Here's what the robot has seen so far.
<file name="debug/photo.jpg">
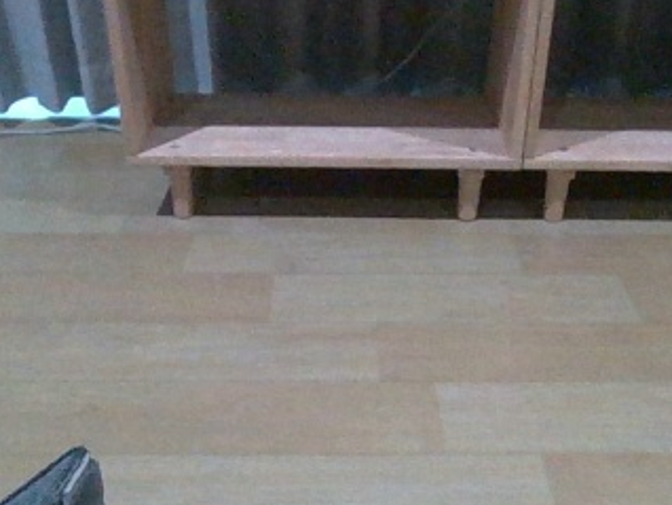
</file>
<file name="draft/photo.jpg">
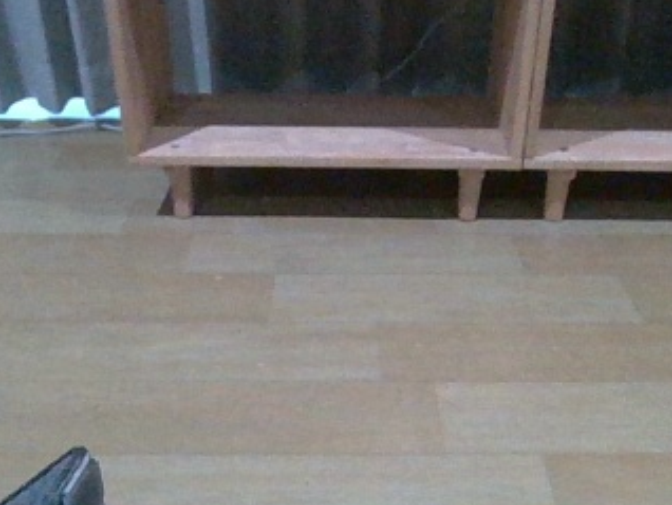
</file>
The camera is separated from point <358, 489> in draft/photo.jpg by 818 millimetres.
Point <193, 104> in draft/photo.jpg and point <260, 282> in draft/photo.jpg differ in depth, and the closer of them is point <260, 282> in draft/photo.jpg.
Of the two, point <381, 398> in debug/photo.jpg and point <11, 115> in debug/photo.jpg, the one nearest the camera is point <381, 398> in debug/photo.jpg.
